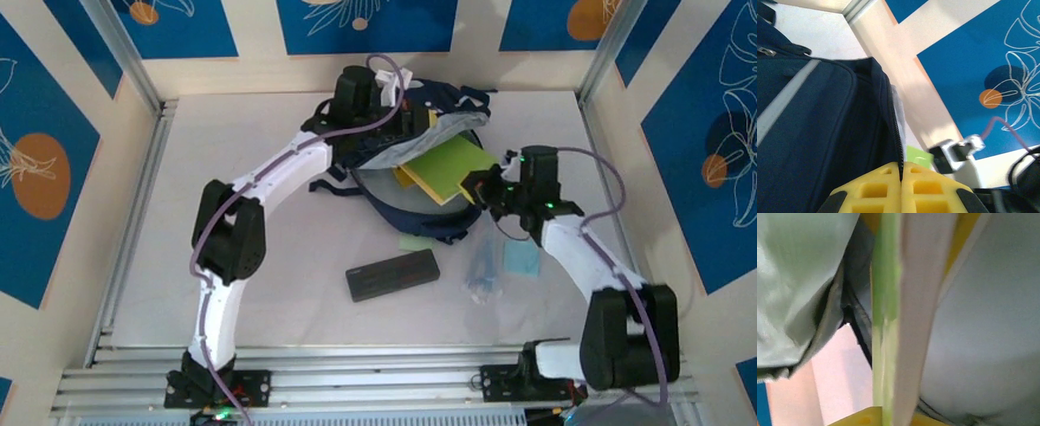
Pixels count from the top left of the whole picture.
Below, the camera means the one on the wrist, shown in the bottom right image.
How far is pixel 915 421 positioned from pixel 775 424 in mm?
808

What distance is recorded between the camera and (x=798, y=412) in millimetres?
789

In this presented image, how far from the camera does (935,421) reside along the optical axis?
0.081m

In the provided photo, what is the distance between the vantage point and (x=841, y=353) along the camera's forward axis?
572 mm

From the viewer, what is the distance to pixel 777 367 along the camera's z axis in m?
0.208

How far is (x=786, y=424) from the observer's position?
2.505 ft

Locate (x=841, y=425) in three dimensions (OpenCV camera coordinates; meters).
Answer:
(-0.016, 0.030, 0.076)

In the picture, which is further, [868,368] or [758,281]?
[868,368]

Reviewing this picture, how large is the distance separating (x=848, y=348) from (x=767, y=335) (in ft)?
1.180

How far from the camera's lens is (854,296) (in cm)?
32.3

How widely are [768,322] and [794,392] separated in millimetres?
708

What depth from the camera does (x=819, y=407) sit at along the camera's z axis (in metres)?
0.821

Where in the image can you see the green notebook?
(893, 298)

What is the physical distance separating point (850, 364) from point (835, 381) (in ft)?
0.412

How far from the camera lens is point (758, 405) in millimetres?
744

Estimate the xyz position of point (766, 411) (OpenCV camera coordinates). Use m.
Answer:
(-0.381, 0.266, 0.749)
